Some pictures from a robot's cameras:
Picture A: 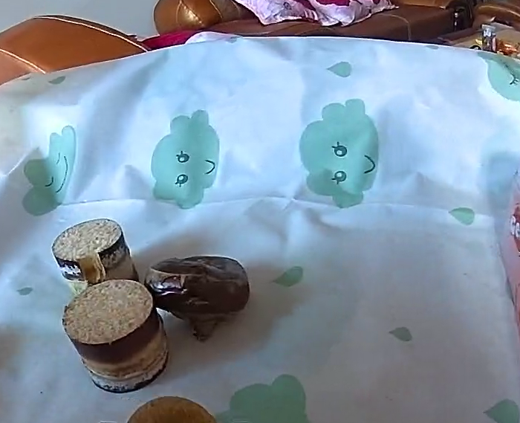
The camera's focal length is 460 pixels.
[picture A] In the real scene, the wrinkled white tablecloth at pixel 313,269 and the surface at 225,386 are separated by 0.067 m, point to point.
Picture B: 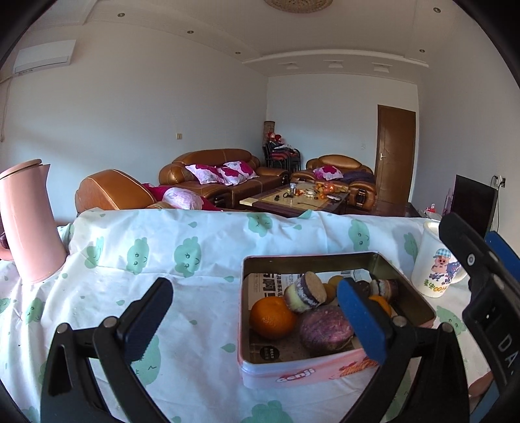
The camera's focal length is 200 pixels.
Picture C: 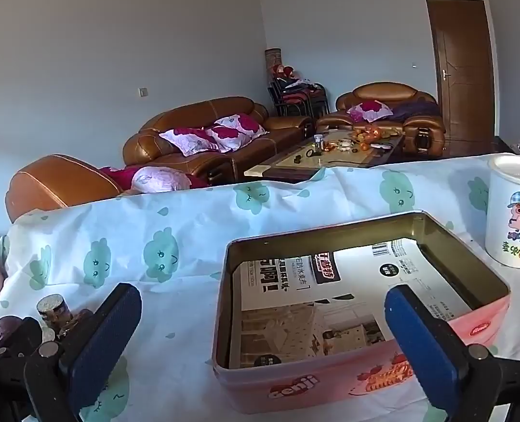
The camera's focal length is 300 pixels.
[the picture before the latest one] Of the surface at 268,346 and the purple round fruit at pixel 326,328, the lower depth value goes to the purple round fruit at pixel 326,328.
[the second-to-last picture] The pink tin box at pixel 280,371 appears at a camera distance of 0.111 m.
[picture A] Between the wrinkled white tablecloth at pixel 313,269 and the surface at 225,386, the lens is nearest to the surface at 225,386.
